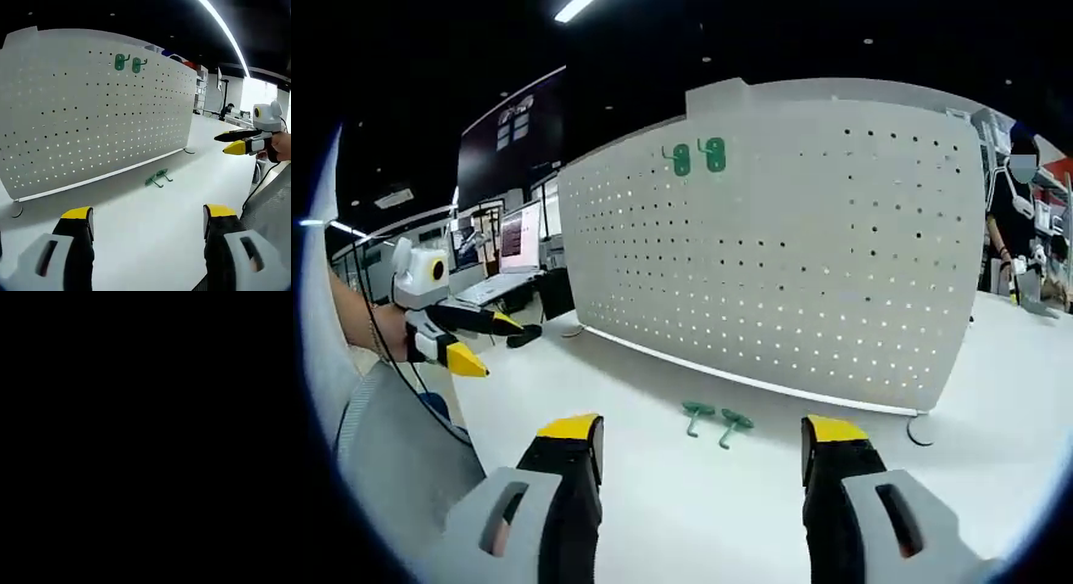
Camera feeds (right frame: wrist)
The large dark screen at (x=513, y=133) is farther from the camera than the spot at pixel (x=736, y=345) by 17.6 cm.
The vector from the laptop at (x=489, y=289) to the white table at (x=695, y=487) has a length of 79.6 cm.
Taking depth into account, the large dark screen at (x=513, y=133) and the spot at pixel (x=633, y=170) are 61.6 cm apart.
In this image, the depth of the white table at (x=695, y=487) is roughly 20.7 cm.
The laptop at (x=489, y=289) lies at roughly 61.2 cm from the camera.
The additional distance from the camera to the spot at pixel (x=897, y=355), beyond the spot at pixel (x=649, y=501), is 4.5 cm.
